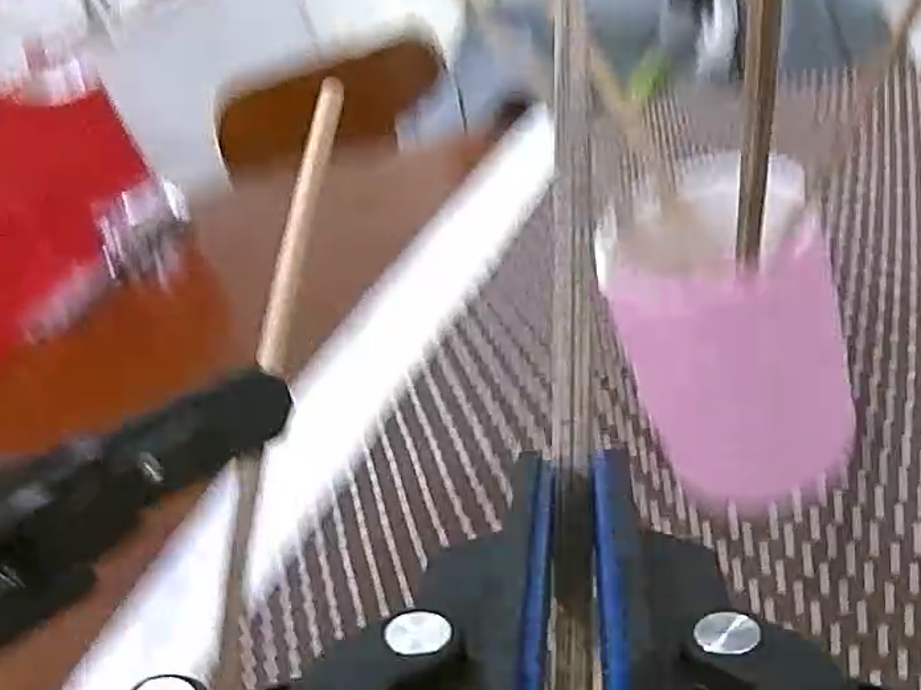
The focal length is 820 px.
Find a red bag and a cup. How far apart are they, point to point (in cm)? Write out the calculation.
Red bag: at (11, 180), depth: about 76.5 cm
Cup: at (739, 358), depth: about 25.7 cm
Gap across the image: about 68.9 cm
Depth gap = 76.5 - 25.7 = 50.8 cm
Total distance = sqrt(gap across the image^2 + depth gap^2) = sqrt(68.9^2 + 50.8^2) = 85.6 cm
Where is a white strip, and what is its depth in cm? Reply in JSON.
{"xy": [166, 627], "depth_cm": 33.7}
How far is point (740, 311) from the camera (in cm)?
24.7
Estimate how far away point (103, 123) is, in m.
0.89
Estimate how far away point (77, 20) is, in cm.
102.7
